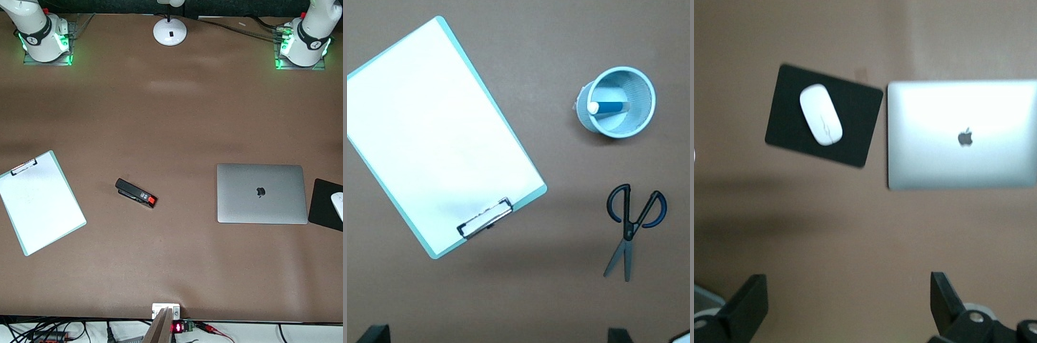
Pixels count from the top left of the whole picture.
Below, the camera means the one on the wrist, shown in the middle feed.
Laterally, the blue marker at (x=605, y=108) lies away from the gripper tips by 4.8 inches right.
